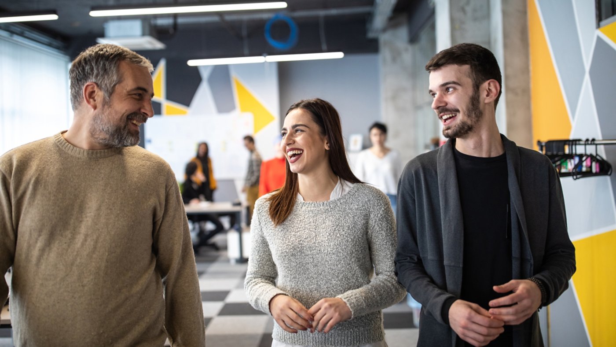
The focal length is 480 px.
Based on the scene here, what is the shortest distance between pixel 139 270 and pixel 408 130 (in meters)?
8.39

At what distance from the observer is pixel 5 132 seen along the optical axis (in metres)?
8.26

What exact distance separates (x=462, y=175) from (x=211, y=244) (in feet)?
22.3

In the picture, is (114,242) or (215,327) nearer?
(114,242)

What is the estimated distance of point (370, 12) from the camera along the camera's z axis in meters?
9.56

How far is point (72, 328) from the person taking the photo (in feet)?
4.60

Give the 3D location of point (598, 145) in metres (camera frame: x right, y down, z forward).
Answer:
(1.46, -0.14, 2.41)

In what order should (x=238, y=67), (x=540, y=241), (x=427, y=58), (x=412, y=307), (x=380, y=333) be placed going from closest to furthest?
(x=540, y=241) → (x=380, y=333) → (x=412, y=307) → (x=427, y=58) → (x=238, y=67)

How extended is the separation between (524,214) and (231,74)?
30.5 ft

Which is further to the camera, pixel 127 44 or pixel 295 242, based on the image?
pixel 127 44

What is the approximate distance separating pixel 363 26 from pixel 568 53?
7.56 m

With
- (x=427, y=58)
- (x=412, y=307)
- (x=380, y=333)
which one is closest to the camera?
(x=380, y=333)

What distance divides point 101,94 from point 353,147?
867cm

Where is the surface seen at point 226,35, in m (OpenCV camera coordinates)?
(-1.73, -2.95, 10.19)

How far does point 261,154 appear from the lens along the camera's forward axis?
1023 cm

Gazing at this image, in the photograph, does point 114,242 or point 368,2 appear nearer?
point 114,242

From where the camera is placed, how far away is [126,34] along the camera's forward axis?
773 centimetres

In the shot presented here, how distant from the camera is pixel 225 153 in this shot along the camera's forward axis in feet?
33.5

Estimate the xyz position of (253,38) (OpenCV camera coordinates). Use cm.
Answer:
(-115, -285, 1012)

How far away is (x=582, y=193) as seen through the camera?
2662 millimetres

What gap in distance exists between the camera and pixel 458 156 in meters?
1.51

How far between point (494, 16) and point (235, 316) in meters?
3.55

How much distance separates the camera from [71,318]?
1404mm
